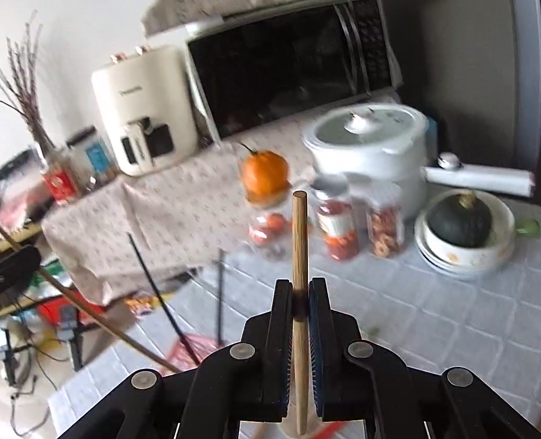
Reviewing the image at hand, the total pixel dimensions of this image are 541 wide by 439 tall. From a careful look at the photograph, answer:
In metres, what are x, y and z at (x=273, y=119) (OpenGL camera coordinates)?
(0.004, 0.227, -0.704)

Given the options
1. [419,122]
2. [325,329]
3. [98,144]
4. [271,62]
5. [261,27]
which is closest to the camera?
[325,329]

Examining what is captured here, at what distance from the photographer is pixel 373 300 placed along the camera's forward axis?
18.34 inches

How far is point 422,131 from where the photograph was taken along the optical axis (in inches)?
18.93

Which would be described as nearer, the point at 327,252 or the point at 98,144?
the point at 327,252

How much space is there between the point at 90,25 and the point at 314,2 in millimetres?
697

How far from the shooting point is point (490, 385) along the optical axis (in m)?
0.29

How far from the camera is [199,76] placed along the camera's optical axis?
2.008ft

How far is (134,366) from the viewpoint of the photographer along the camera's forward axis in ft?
1.58

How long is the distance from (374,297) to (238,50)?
54.3cm

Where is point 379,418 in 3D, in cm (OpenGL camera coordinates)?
(2.2, -4.2, -5.4)

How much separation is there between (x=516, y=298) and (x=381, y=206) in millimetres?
263

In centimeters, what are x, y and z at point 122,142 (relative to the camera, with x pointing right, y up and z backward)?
(-36.7, 18.4, -71.0)

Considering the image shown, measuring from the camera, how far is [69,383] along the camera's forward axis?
0.47m

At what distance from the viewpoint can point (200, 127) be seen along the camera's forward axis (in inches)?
31.14

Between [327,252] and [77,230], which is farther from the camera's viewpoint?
[77,230]

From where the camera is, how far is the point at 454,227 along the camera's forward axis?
40.5 cm

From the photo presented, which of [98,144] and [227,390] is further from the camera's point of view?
[98,144]

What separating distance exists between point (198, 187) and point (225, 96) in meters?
0.24

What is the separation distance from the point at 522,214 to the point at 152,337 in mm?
730

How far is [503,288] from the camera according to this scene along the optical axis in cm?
38.6

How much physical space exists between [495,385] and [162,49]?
886mm

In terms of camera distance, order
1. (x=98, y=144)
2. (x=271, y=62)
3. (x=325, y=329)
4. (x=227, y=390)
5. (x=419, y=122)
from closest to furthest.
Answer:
(x=227, y=390) < (x=325, y=329) < (x=419, y=122) < (x=271, y=62) < (x=98, y=144)
